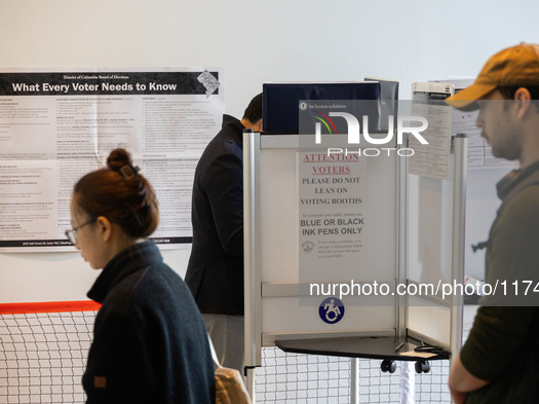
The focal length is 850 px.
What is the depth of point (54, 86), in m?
3.541
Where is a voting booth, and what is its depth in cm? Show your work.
Location: (351, 246)
Endpoints: (305, 88), (385, 369)
Size in pixels = √((385 − 305)² + (369 − 88)²) = 292 px
True size ≈ 91.8 cm
Depth = focal length × true size ÷ size in pixels = 850 × 91.8 ÷ 292 = 267.2 cm
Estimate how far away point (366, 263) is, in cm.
271.3
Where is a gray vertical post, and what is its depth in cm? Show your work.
Location: (251, 255)
Endpoints: (251, 130), (253, 401)
Size in pixels = √((253 − 251)² + (401 − 130)²) = 271 px
True size ≈ 83.6 cm
Depth = focal length × true size ÷ size in pixels = 850 × 83.6 ÷ 271 = 262.2 cm
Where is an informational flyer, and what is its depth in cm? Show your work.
Location: (332, 208)
Endpoints: (331, 264), (332, 154)
Size in pixels = √((332 − 331)² + (264 − 154)²) = 110 px
True size ≈ 34.3 cm
Depth = focal length × true size ÷ size in pixels = 850 × 34.3 ÷ 110 = 265.0 cm
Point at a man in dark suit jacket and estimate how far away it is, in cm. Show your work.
Location: (222, 235)
Endpoints: (220, 361), (226, 114)
Size in pixels = √((226 − 220)² + (361 − 114)²) = 247 px
True size ≈ 86.6 cm
Depth = focal length × true size ÷ size in pixels = 850 × 86.6 ÷ 247 = 298.0 cm
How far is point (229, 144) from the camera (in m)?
2.947
